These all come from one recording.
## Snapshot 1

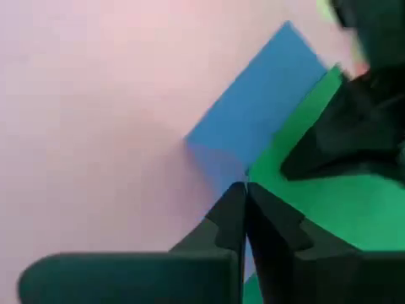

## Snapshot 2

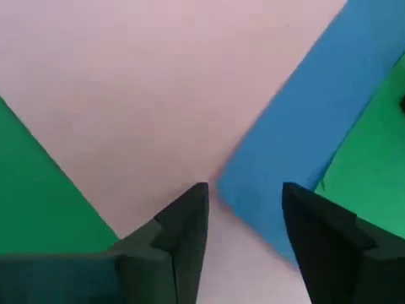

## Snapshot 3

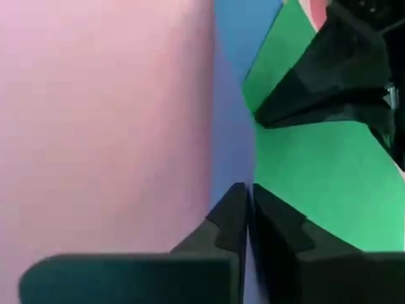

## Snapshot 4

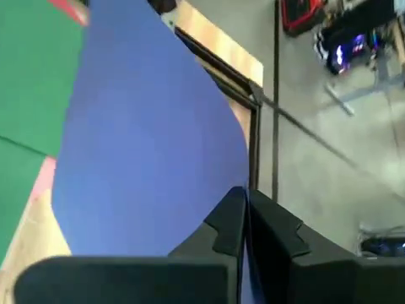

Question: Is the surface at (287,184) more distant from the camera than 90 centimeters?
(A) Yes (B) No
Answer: A

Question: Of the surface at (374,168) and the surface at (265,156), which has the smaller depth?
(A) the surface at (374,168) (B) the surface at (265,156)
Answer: B

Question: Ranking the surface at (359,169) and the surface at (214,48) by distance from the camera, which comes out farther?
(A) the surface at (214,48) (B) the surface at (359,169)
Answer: B

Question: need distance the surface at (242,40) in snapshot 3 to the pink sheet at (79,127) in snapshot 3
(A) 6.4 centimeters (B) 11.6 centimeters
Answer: B

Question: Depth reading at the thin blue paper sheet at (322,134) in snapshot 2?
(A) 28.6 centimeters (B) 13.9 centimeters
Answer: B

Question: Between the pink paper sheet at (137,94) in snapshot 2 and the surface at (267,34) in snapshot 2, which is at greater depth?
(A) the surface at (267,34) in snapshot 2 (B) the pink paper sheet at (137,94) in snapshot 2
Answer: A

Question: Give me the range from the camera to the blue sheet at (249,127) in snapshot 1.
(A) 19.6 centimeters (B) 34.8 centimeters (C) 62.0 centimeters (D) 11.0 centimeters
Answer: A

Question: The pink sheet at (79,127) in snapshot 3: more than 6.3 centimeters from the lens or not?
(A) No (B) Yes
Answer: B

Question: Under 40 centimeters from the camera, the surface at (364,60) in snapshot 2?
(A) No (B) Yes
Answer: B

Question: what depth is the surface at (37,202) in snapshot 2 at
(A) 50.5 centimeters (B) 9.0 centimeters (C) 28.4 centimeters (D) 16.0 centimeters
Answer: B

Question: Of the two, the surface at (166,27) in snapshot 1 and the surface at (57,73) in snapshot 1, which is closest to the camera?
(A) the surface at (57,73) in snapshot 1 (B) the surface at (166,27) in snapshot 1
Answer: A

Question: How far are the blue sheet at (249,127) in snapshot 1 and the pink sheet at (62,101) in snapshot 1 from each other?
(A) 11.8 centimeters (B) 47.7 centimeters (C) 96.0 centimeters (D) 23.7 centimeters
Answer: A

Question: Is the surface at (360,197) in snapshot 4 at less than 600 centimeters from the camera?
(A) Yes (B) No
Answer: A

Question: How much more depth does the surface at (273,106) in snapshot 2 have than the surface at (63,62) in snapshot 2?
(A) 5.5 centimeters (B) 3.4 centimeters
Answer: B

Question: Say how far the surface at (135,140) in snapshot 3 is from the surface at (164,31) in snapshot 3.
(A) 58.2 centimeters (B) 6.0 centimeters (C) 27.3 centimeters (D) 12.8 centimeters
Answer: B

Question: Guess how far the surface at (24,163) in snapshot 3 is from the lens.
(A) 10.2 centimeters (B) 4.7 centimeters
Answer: A

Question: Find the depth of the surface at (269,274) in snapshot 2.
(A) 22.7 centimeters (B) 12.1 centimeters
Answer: B

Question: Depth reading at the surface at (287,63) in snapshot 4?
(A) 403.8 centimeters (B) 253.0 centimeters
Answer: B

